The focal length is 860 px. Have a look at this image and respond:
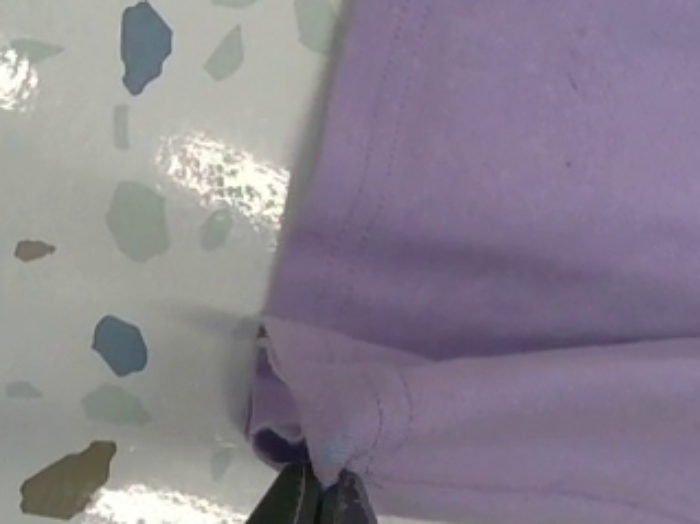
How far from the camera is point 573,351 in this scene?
246mm

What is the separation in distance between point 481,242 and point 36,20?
125 mm

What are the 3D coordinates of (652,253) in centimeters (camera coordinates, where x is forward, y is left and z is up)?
(25.2, -9.0, 0.2)

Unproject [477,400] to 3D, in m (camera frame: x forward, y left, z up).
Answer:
(0.224, -0.034, -0.037)

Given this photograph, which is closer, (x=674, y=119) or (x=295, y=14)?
(x=295, y=14)

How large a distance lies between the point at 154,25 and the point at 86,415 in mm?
97

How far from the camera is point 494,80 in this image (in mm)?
238

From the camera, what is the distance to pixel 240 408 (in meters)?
0.224

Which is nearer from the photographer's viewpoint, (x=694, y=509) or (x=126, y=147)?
(x=126, y=147)

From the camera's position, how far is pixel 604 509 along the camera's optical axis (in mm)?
255

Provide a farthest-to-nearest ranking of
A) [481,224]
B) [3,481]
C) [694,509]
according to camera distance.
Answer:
[694,509] → [481,224] → [3,481]

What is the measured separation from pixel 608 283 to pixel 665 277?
0.019 metres

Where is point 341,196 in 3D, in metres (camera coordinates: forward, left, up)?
(0.227, 0.002, 0.017)

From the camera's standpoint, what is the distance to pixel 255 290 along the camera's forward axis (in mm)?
224

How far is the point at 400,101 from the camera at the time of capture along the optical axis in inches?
9.11

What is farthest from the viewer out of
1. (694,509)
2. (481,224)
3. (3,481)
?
(694,509)

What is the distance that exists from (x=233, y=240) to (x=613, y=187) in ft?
0.358

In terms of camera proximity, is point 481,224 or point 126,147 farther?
point 481,224

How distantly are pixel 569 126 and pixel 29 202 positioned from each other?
14.5 centimetres

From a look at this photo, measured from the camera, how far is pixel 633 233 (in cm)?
24.9

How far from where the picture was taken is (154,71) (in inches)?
8.46

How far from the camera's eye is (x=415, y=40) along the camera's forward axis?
0.232 m

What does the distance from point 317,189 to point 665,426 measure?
0.420 feet
